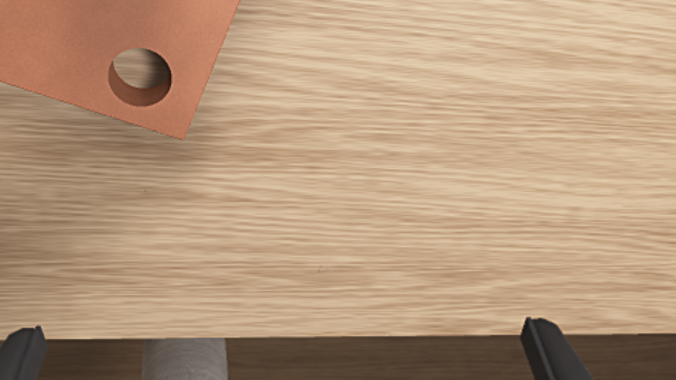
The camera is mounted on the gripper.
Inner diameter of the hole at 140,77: 2.4cm
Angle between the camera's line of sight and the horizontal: 58 degrees
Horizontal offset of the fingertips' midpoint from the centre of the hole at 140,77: 3.9cm
